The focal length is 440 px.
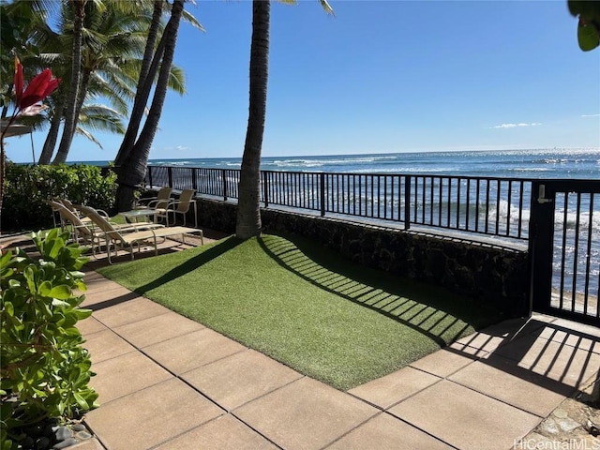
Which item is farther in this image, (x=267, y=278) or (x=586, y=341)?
(x=267, y=278)

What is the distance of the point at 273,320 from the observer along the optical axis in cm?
420

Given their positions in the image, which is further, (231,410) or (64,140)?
(64,140)

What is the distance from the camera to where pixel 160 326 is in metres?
4.14

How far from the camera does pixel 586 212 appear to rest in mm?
14148

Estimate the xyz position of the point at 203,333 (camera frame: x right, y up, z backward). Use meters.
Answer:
(-0.86, -0.97, -3.97)

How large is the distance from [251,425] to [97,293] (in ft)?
11.0

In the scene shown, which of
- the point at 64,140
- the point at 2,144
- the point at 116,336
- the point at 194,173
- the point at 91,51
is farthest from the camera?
the point at 91,51

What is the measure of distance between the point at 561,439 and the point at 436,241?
3033mm

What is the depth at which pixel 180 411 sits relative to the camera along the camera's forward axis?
2748mm

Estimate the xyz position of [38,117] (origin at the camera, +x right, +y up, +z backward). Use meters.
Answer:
(-16.09, 6.62, -27.20)

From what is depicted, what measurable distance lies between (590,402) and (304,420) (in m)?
1.84

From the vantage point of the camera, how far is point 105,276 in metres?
5.94

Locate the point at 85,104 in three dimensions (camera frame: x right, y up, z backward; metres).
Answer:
(-13.70, 7.70, -28.22)

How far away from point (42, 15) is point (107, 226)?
45.6ft

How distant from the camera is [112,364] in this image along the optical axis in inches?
134

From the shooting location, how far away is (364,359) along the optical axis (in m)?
3.41

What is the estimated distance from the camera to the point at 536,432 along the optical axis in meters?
2.50

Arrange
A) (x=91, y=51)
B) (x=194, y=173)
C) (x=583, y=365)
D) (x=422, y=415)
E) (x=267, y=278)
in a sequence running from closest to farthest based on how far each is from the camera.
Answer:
1. (x=422, y=415)
2. (x=583, y=365)
3. (x=267, y=278)
4. (x=194, y=173)
5. (x=91, y=51)

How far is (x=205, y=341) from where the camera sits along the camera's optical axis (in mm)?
3781

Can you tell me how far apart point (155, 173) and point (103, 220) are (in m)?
6.97

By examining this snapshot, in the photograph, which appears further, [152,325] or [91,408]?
[152,325]

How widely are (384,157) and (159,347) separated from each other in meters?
76.5
